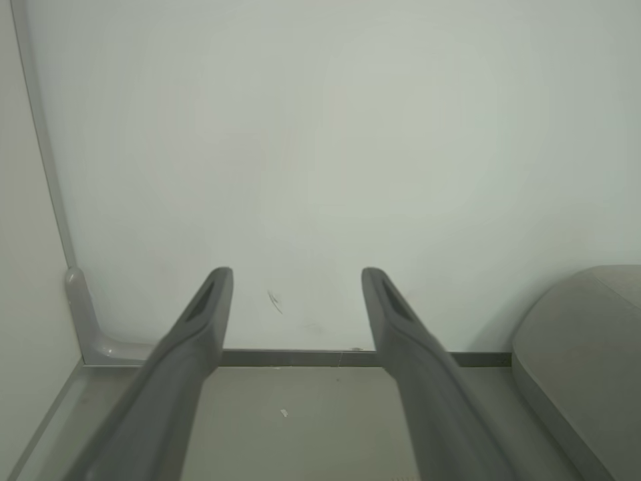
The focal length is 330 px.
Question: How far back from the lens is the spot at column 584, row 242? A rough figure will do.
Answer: Close to 64 cm.

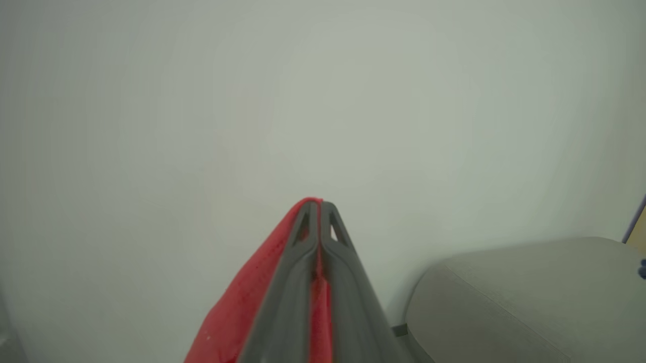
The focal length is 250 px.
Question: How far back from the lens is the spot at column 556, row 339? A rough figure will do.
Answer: Close to 40 cm.

